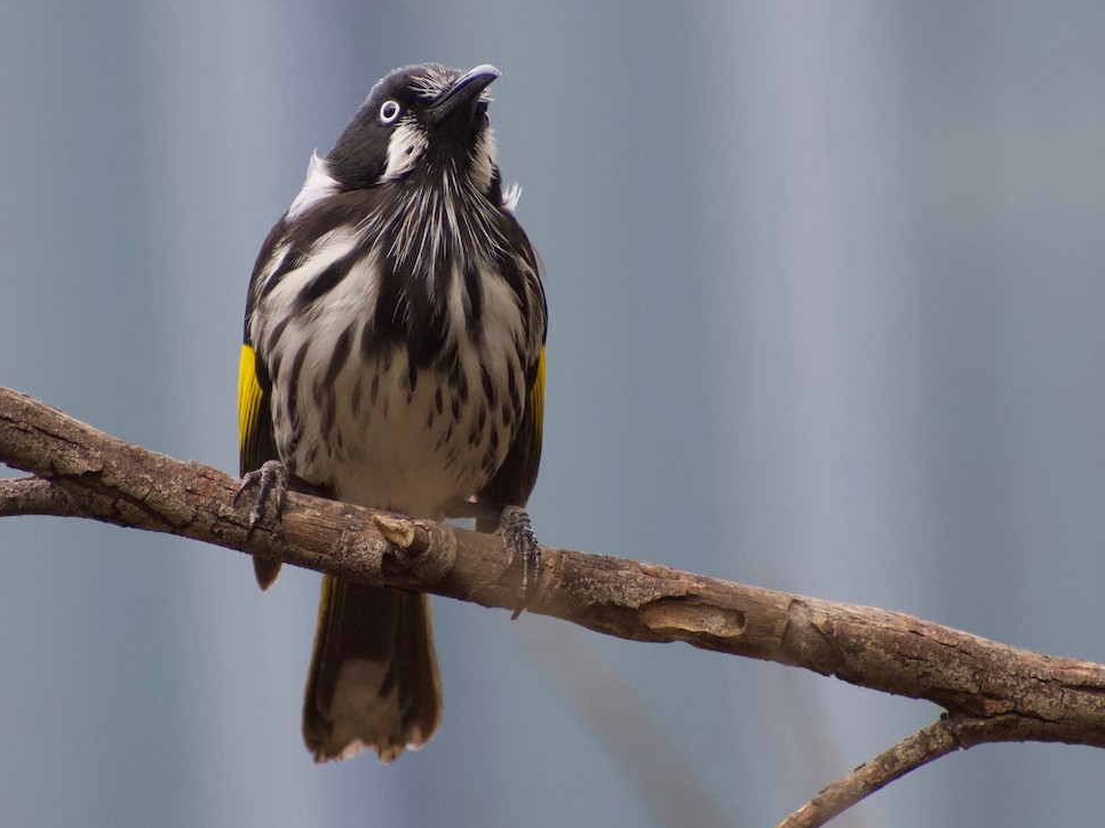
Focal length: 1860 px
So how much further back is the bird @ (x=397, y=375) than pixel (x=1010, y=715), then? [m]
Around 0.07 m
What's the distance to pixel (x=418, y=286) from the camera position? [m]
Around 0.41 m
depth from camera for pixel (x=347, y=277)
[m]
Around 0.41 m
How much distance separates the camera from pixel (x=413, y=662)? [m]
Around 0.45 m
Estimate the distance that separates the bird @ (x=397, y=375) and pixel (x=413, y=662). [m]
Around 0.08 m
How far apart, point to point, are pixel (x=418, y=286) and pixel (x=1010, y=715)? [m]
Around 0.15 m
